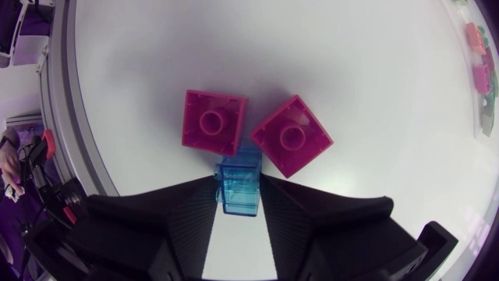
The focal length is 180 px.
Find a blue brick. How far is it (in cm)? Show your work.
Position in the image: (239, 191)
Edge pixels: (217, 178), (259, 181)
Size in pixels = sqrt((259 - 217)^2 + (181 - 178)^2) = 42 px
True size: about 2.2 cm
Distance = focal length * true size / size in pixels = 180 * 2.2 / 42 = 9.4 cm
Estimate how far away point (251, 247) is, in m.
0.14
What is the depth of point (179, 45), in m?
0.11
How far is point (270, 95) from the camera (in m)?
0.10
